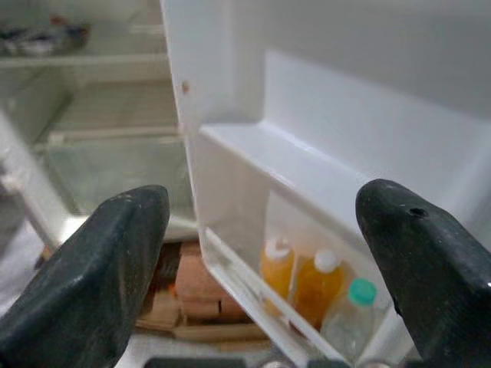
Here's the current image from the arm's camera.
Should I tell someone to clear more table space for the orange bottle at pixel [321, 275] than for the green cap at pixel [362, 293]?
yes

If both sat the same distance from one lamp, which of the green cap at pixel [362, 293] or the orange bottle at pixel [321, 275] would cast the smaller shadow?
the green cap

